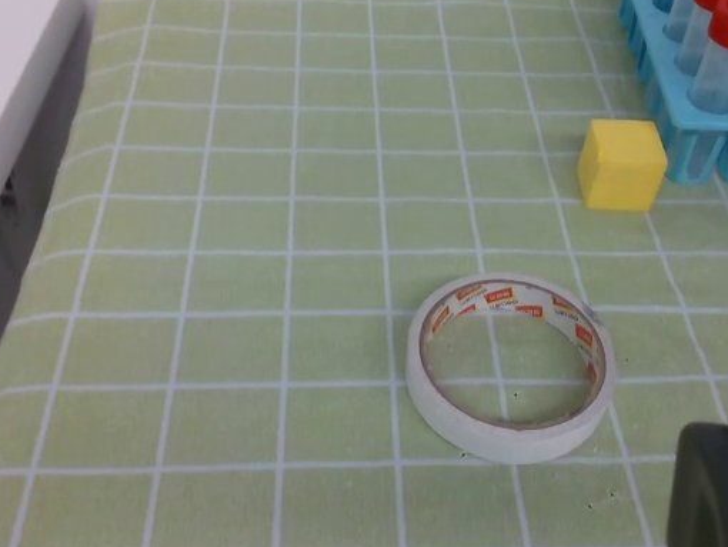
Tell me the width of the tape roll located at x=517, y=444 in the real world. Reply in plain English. The physical width of the tape roll located at x=517, y=444 comes out to 9.4cm.
